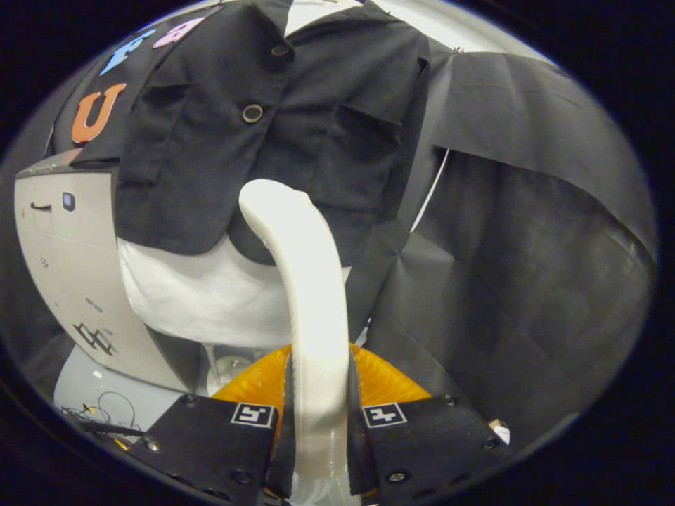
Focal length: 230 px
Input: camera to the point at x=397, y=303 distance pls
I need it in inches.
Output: 36 in from the camera.
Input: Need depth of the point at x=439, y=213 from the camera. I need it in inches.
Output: Around 32 in.
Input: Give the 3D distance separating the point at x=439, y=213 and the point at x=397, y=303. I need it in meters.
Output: Around 0.45 m.
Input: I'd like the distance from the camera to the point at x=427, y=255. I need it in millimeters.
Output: The depth is 820 mm.
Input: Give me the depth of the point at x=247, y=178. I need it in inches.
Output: 9 in, roughly.
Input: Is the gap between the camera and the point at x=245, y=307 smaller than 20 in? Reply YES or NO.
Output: YES.
